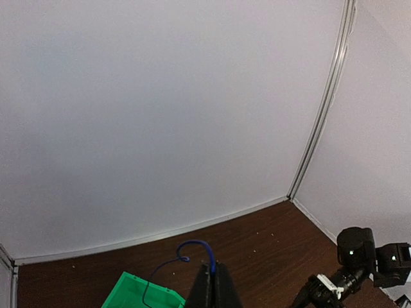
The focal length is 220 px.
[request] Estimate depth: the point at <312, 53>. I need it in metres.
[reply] ~0.62 metres
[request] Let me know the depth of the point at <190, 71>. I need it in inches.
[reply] ~19 inches
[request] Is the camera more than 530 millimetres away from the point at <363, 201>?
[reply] yes
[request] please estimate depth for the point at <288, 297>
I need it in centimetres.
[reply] ~53 centimetres
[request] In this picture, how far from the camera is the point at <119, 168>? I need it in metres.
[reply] ~0.51 metres
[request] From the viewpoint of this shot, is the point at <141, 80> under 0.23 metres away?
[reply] no
